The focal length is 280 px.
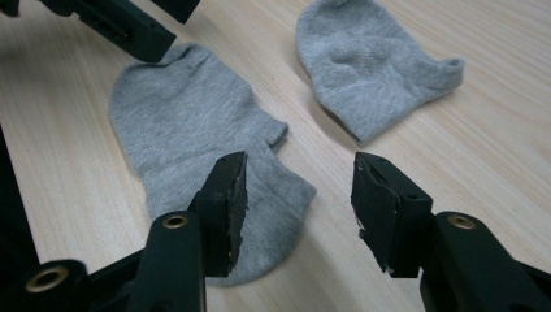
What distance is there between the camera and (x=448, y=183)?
0.480 feet

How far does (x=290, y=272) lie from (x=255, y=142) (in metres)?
0.066

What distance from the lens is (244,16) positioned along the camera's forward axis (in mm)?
216

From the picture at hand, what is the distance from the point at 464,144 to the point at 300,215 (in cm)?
10.2

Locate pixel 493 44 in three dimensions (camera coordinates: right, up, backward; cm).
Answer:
(15.3, 7.8, -19.7)

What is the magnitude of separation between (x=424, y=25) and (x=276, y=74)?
12.0 cm

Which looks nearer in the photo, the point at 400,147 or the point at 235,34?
the point at 400,147

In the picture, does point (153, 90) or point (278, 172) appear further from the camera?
point (153, 90)

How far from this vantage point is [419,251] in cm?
7.2

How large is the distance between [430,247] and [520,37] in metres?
0.218

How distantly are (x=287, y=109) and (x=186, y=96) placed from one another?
2.45 inches

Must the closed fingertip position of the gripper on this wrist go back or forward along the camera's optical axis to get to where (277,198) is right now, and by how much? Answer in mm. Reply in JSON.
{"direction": "forward", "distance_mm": 28}

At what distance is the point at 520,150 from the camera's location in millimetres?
155

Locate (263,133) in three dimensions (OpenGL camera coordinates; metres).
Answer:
(-0.006, 0.012, -0.153)

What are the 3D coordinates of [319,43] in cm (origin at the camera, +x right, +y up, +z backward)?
(2.9, 7.4, -18.6)

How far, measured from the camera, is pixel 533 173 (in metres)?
0.148

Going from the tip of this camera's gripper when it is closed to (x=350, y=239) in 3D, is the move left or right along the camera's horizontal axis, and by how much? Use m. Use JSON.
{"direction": "right", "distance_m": 0.027}

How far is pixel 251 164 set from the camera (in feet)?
0.479

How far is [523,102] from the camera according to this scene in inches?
6.76

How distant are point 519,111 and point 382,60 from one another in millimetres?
87

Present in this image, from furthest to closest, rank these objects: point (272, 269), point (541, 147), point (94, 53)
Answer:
point (94, 53), point (541, 147), point (272, 269)

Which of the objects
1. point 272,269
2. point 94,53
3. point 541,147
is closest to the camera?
point 272,269

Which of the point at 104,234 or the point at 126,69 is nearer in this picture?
the point at 104,234

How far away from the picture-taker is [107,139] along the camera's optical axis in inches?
6.40

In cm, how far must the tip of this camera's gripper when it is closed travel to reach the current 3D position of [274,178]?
3.3

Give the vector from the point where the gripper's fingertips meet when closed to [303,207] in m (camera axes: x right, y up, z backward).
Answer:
(0.005, -0.019, -0.027)

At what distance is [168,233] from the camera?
0.208 feet
